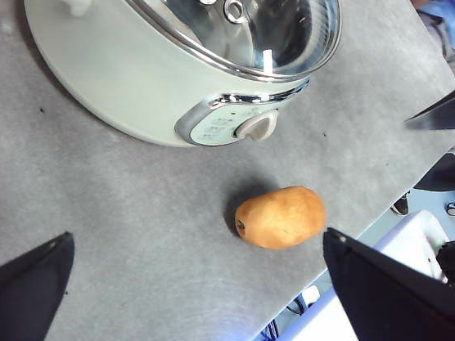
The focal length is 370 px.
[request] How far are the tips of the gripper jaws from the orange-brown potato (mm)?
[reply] Around 216 millimetres.
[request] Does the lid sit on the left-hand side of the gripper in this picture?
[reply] No.
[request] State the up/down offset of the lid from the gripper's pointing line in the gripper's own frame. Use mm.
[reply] 74 millimetres up.
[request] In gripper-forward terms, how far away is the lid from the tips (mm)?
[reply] Around 306 millimetres.
